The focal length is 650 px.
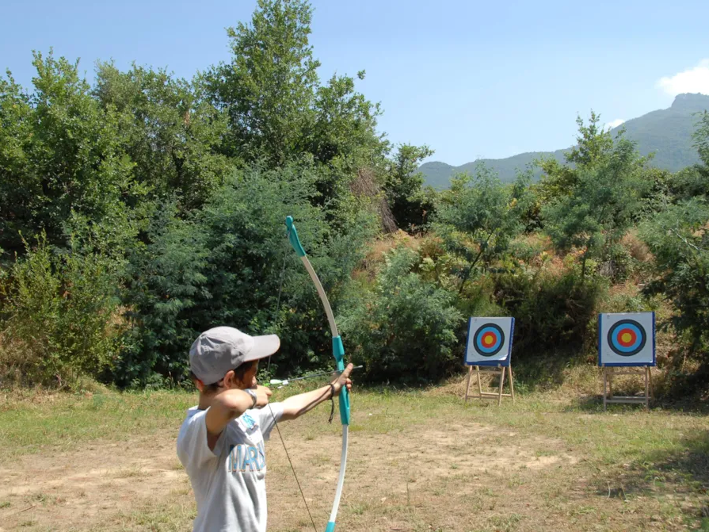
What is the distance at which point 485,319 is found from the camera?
1040 cm

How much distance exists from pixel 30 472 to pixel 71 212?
220 inches

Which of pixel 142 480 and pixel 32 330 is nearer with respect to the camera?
pixel 142 480

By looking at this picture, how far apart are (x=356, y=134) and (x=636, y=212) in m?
6.83

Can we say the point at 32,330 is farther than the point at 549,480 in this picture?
Yes

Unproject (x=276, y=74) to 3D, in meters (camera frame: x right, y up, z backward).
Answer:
(-1.81, 4.43, -15.12)

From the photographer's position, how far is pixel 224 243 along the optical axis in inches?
433

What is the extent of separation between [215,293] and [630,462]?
735cm

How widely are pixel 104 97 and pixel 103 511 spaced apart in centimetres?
1252

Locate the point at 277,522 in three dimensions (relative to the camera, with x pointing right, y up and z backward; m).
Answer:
(-0.51, -1.69, -4.32)

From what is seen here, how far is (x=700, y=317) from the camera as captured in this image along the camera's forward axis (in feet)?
28.6

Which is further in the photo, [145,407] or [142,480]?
[145,407]

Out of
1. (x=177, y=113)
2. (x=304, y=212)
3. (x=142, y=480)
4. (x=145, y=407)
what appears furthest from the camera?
(x=177, y=113)

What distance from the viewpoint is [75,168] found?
10952 millimetres

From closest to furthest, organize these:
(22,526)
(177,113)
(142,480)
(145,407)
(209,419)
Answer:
1. (209,419)
2. (22,526)
3. (142,480)
4. (145,407)
5. (177,113)

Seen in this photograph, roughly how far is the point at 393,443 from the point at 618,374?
4983mm

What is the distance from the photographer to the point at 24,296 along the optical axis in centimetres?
924

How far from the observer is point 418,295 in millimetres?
10559

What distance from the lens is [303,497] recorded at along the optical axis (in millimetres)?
4564

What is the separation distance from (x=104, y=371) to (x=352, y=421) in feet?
14.7

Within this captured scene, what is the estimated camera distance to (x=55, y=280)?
9427mm

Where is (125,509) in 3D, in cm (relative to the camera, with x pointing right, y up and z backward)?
(-163, -173, -467)

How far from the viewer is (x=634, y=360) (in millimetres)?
9113
